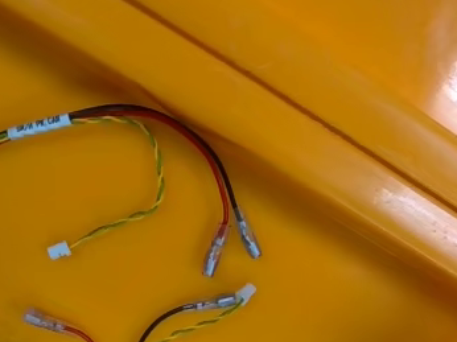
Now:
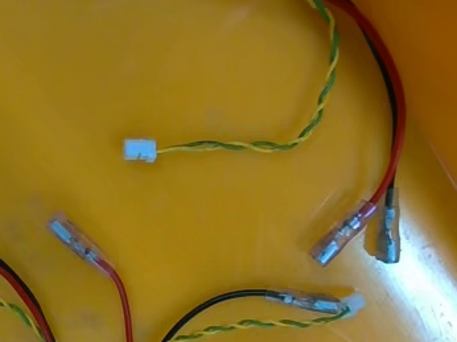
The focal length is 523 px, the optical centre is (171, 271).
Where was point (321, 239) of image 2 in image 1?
[204, 258]
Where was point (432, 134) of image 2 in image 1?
[244, 162]
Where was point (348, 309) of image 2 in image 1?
[242, 298]
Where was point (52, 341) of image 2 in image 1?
out of view
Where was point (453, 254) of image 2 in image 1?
[303, 231]
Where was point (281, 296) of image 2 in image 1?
[195, 305]
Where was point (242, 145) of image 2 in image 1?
[123, 221]
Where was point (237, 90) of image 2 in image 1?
[104, 188]
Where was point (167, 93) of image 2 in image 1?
[61, 208]
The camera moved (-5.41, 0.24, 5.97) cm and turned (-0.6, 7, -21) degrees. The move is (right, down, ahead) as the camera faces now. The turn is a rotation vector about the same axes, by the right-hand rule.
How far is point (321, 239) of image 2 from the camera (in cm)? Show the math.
Same point in image 1: (204, 258)
Lens distortion: small
Corrected for the turn = (204, 258) rotated by (0.6, -7, 21) degrees = (145, 254)
Shift in x = 145 - 321 = -176 px
Pixels from centre = 145 - 171 = -26 px
Depth = (focal length · move right - pixels from centre · move ahead) / shift = (523 · (-5.41) - (-26) · 5.97) / (-176) = (-2829.43 - (-155.22)) / (-176) = -2674.21 / (-176) = 15.2 cm
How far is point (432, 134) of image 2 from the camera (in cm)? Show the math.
Same point in image 1: (244, 162)
Lens distortion: small
Corrected for the turn = (244, 162) rotated by (0.6, -7, 21) degrees = (216, 179)
Shift in x = 216 - 432 = -216 px
Pixels from centre = 216 - 171 = 45 px
Depth = (focal length · move right - pixels from centre · move ahead) / shift = (523 · (-5.41) - 45 · 5.97) / (-216) = (-2829.43 - 268.65) / (-216) = -3098.08 / (-216) = 14.3 cm
